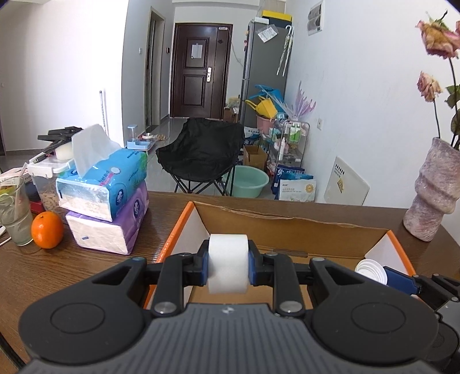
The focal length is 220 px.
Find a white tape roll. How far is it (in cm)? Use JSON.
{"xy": [229, 261], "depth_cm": 11.5}
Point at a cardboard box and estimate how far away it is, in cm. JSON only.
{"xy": [254, 156], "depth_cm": 205.5}
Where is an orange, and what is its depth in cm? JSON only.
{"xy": [47, 230], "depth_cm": 24.2}
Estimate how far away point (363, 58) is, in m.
0.914
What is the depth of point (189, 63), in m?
3.718
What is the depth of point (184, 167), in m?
1.393
